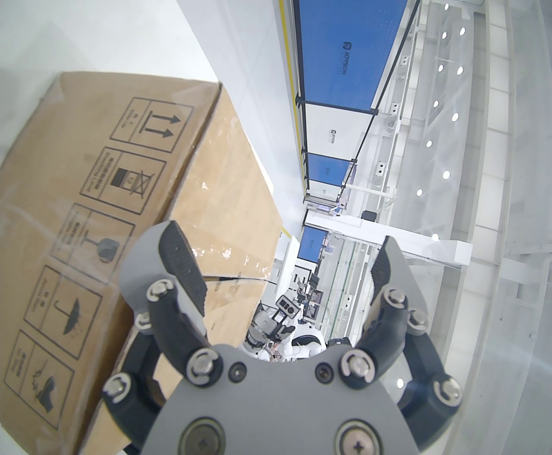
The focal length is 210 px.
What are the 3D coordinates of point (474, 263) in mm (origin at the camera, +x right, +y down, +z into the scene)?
(3828, 717, 3890)

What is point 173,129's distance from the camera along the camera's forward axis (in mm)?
117

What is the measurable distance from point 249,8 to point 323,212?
5665mm

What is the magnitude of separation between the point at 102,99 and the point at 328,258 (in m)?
7.19

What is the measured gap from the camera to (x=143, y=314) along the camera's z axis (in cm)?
8.1

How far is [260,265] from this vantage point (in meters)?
0.31

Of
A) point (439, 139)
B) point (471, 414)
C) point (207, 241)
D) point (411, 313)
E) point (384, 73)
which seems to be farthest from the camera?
point (439, 139)

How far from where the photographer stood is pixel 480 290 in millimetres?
3826

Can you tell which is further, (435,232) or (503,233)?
(435,232)

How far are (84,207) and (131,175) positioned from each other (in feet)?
0.11

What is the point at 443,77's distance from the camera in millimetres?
5174

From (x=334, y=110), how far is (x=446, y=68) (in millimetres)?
5021

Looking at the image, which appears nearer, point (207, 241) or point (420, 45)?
point (207, 241)

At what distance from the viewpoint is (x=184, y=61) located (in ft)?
0.89

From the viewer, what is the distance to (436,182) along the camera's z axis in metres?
4.97

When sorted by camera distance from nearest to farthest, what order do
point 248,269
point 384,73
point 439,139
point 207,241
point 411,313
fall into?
point 411,313 → point 207,241 → point 248,269 → point 384,73 → point 439,139

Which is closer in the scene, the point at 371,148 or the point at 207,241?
the point at 207,241

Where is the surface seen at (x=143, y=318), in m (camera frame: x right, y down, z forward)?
(-0.055, 0.037, 0.080)

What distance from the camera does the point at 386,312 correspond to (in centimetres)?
7.5

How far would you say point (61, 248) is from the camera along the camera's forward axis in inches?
4.17

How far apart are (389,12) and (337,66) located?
0.72 metres

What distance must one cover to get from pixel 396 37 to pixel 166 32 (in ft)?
8.15

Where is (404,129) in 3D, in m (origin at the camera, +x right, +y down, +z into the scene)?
(3.517, -2.803, 5.766)
